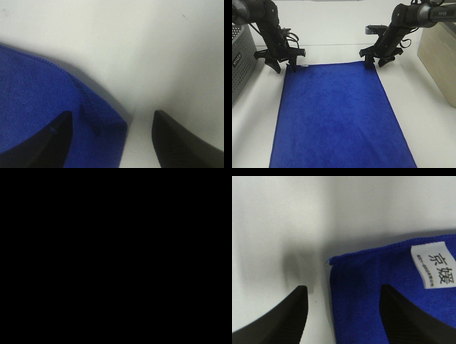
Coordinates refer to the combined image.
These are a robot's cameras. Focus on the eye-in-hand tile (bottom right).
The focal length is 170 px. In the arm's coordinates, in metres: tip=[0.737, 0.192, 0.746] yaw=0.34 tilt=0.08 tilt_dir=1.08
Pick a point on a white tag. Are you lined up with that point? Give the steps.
White tag: pixel (434, 265)
Where the gripper would land: (341, 284)
Gap right in the picture ~ 0.071 m
Gap up in the picture ~ 0.018 m
Picture right, in the arm's axes = (cos(yaw), sin(yaw)) = (cos(0.34), sin(0.34)) = (0.943, 0.333)
Picture up, in the arm's axes = (-sin(yaw), cos(yaw)) = (-0.333, 0.943)
Move = gap right * picture right + gap up * picture up = 0.071 * (0.943, 0.333) + 0.018 * (-0.333, 0.943) = (0.061, 0.041) m
New position = tip + move = (0.737, 0.192) + (0.061, 0.041) = (0.798, 0.233) m
Distance to move = sqrt(0.061**2 + 0.041**2) = 0.073 m
Lined up (within 0.02 m)? 0.073 >= 0.02, so no
